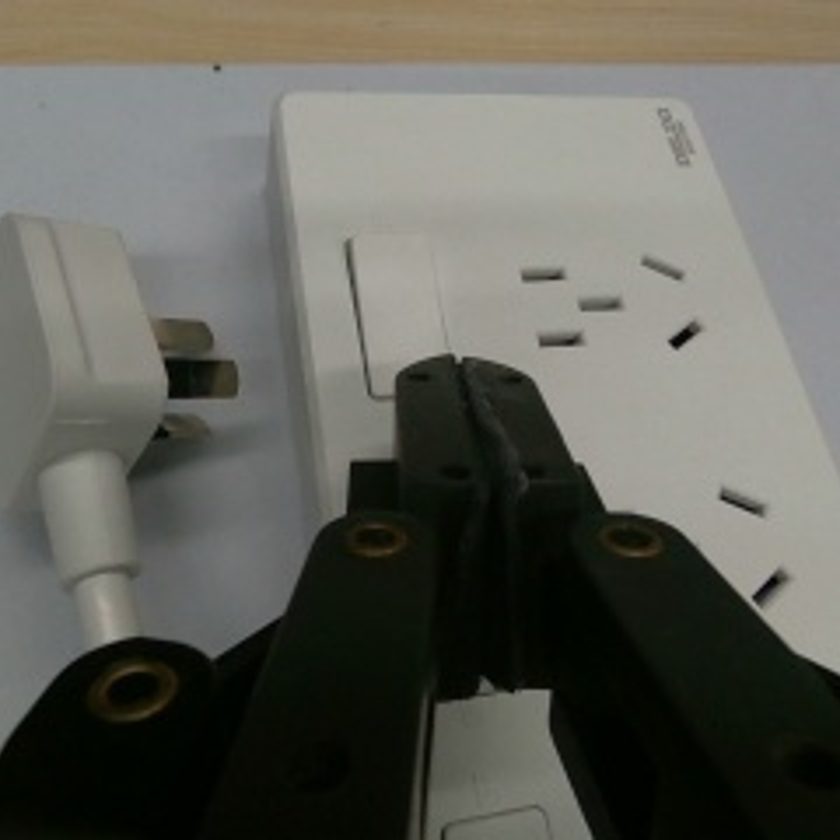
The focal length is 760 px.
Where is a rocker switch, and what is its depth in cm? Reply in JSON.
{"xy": [397, 313], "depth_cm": 12.2}
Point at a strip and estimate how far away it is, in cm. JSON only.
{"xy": [642, 225], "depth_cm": 13.9}
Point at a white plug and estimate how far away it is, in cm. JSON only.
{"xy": [64, 365], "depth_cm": 9.6}
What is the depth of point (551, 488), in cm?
7.8
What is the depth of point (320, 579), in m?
0.068
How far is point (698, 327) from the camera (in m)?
0.133
